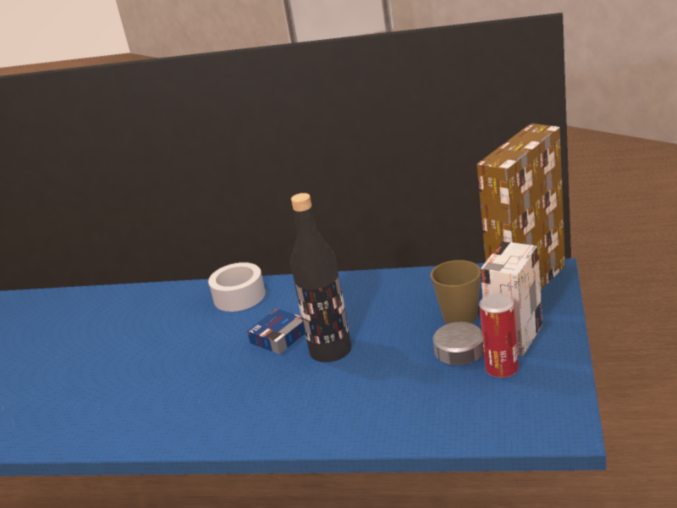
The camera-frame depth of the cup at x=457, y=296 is 1.54 meters.
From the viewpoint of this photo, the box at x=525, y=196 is 1.52 meters away.
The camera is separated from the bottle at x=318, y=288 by 1.48 meters.
